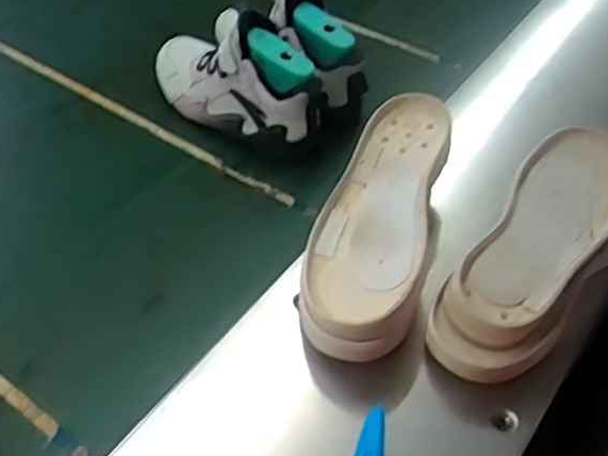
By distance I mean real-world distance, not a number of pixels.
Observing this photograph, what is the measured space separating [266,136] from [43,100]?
0.918 feet

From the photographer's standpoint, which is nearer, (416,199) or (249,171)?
(416,199)

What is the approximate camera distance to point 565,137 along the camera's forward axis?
24.55 inches

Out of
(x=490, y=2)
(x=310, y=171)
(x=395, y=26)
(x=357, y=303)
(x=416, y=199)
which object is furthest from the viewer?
(x=395, y=26)

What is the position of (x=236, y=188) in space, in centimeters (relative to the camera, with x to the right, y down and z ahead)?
(-7.0, -4.1, 71.0)

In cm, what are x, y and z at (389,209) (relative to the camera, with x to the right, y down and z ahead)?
(7.1, -1.6, 58.4)

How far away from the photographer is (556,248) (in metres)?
0.59

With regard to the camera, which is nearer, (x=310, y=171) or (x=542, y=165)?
(x=542, y=165)

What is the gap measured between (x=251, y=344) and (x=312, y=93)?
0.26 metres

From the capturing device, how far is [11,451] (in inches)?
20.55

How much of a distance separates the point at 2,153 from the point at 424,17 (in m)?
0.70

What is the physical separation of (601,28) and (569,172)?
419 millimetres

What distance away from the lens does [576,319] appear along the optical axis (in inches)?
23.71

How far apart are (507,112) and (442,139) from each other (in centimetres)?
63.7

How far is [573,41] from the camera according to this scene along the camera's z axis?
0.98 meters

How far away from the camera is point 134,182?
0.71 metres

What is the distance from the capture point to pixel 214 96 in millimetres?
732

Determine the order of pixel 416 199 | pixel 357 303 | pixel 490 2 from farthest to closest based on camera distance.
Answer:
pixel 490 2 → pixel 416 199 → pixel 357 303

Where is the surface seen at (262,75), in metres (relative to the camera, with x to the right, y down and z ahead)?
(-0.042, -0.153, 0.684)

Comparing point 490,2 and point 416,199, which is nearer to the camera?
point 416,199

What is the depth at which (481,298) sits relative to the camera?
0.53 metres

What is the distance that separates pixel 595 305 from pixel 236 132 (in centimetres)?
38.5

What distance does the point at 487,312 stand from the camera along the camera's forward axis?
52.3 centimetres
